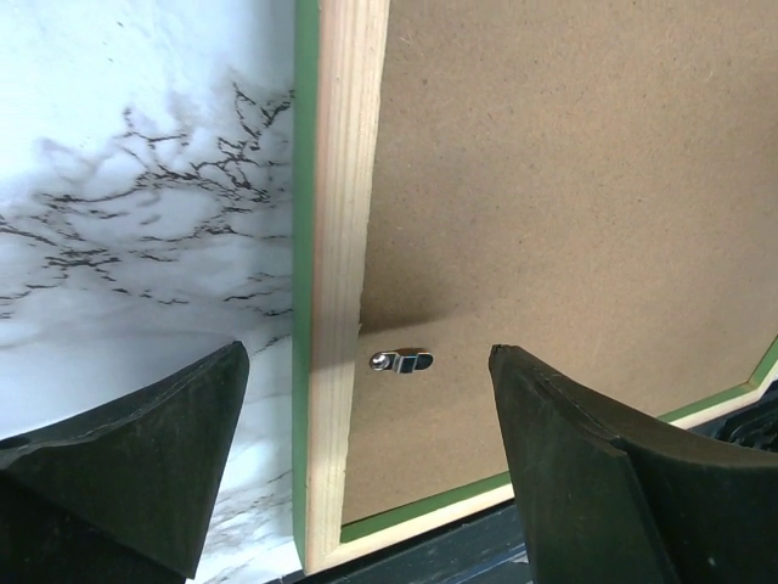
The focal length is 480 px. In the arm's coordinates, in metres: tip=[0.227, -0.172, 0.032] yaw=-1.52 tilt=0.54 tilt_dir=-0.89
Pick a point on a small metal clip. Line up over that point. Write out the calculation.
Small metal clip: at (404, 359)
Going straight down, the gripper lands at: (362, 345)
Gap right in the image ≈ 0.019 m
Gap up in the image ≈ -0.018 m
Image right, in the arm's axes = (cos(yaw), sin(yaw)) = (cos(-1.52), sin(-1.52)) = (0.051, -0.999)
Image up, in the arm's axes = (-sin(yaw), cos(yaw)) = (0.999, 0.051)
Move = gap right · image right + gap up · image up = 0.019 · (0.051, -0.999) + (-0.018) · (0.999, 0.051) = (-0.017, -0.020) m
Target = tip + move = (0.227, -0.172) + (-0.017, -0.020) = (0.210, -0.192) m
Distance to move = √((-0.017)² + (-0.020)²) = 0.026 m
Lined up before moving (within 0.02 m)? 0.026 ≥ 0.02, so no
